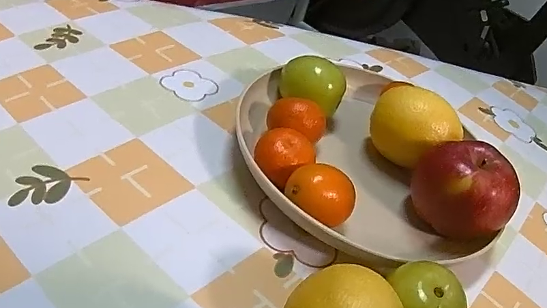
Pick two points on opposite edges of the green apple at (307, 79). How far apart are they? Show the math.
True size ≈ 4.7 cm
Edge pixels: (282, 67), (342, 96)
Size in pixels = √((342 - 282)² + (96 - 67)²) = 67 px
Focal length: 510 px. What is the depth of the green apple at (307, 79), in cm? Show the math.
Distance from the camera = focal length × true size / size in pixels = 510 × 4.7 / 67 = 35.8 cm
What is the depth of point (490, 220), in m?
0.278
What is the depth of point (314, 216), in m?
0.276
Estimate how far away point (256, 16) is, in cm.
126.1
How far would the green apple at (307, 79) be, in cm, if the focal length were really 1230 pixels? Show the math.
Distance from the camera = focal length × true size / size in pixels = 1230 × 4.7 / 67 = 86.3 cm
